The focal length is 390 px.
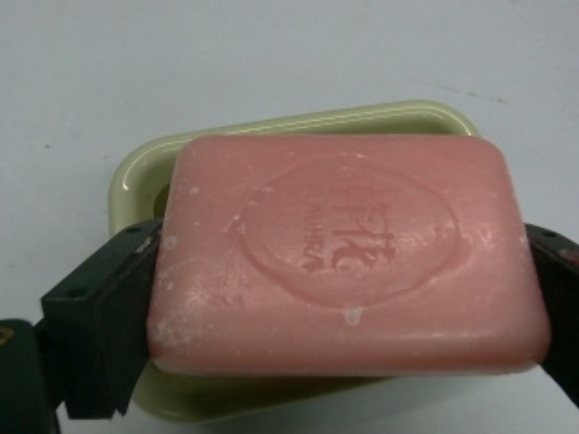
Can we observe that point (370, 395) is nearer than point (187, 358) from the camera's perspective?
No

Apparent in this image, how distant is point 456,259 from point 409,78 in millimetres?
130

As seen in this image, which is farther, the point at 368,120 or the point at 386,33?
the point at 386,33

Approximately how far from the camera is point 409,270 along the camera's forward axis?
7.3 cm

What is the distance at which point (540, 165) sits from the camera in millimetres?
165

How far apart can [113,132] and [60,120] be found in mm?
23

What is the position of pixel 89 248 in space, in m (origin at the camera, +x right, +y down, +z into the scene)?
(-0.073, 0.012, 0.143)

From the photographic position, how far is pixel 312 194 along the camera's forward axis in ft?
0.266

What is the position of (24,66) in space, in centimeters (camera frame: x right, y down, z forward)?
(-11.7, -6.7, 17.2)

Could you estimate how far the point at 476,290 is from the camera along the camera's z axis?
71mm

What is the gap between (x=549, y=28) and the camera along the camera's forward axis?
0.197 m

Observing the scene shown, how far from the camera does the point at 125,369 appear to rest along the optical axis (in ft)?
0.229

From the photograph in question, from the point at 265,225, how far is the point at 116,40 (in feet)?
0.498

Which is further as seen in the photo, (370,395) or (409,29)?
(409,29)

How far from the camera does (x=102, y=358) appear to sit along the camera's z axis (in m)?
0.064

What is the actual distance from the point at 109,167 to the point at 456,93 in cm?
15.4

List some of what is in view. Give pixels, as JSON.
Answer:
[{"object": "pale yellow soap dish", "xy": [290, 131]}]

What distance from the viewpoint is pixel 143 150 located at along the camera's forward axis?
12.3 centimetres
